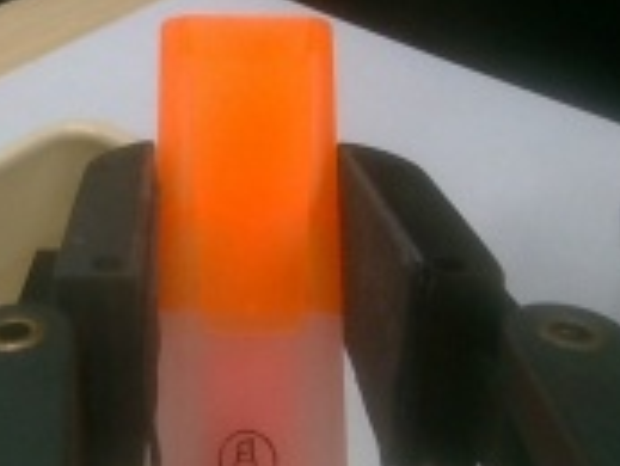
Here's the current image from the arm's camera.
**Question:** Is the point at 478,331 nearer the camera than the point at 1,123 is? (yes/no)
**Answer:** yes

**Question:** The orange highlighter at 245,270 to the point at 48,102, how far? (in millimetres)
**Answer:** 377

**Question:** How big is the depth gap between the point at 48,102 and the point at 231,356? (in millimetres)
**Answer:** 342

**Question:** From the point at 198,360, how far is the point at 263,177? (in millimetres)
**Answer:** 23

